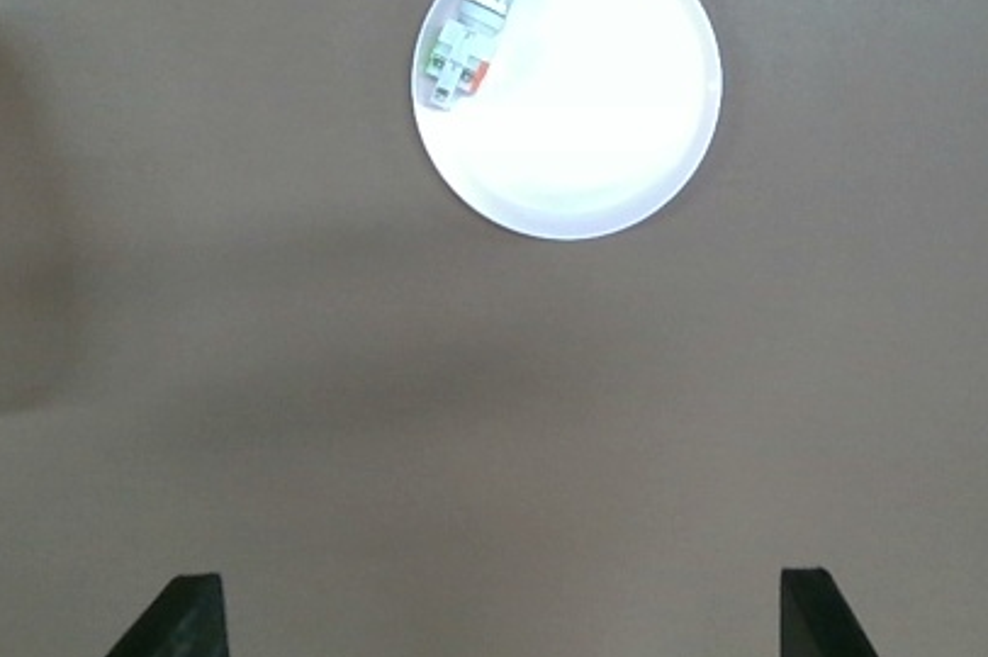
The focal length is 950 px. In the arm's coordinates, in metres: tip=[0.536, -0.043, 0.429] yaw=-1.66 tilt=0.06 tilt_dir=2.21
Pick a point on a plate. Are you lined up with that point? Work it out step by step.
Plate: at (590, 122)
Going straight down, the gripper lands at: (572, 237)
Gap right in the picture ≈ 0.012 m
Gap up in the picture ≈ 0.069 m
Picture right, in the arm's axes = (cos(yaw), sin(yaw)) = (cos(-1.66), sin(-1.66)) = (-0.089, -0.996)
Picture up, in the arm's axes = (-sin(yaw), cos(yaw)) = (0.996, -0.089)
Move = gap right * picture right + gap up * picture up = 0.012 * (-0.089, -0.996) + 0.069 * (0.996, -0.089) = (0.068, -0.018) m
Target = tip + move = (0.536, -0.043) + (0.068, -0.018) = (0.604, -0.061) m
Length of the move = sqrt(0.068^2 + (-0.018)^2) = 0.070 m
Lined up (within 0.02 m)? 0.070 >= 0.02, so no
